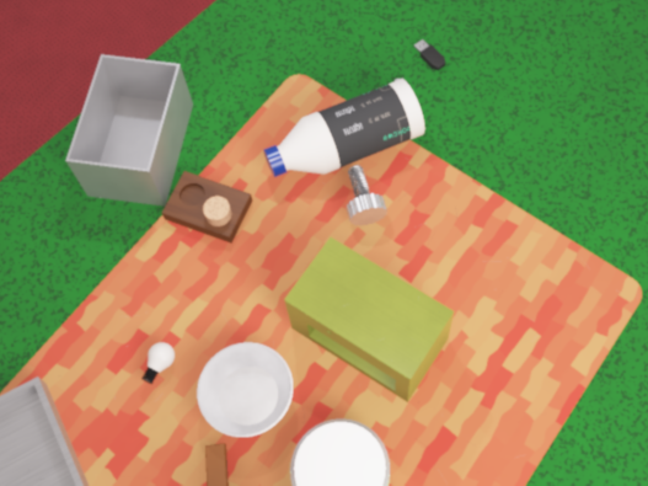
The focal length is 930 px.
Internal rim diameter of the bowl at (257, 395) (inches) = 3
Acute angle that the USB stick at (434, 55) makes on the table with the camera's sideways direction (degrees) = 52
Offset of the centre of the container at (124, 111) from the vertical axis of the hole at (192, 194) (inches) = 3
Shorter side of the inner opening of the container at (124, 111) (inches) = 3
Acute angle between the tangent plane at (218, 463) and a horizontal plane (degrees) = 1
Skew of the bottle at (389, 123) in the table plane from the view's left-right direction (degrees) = 23
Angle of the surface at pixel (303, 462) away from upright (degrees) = 89
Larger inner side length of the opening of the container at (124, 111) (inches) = 5
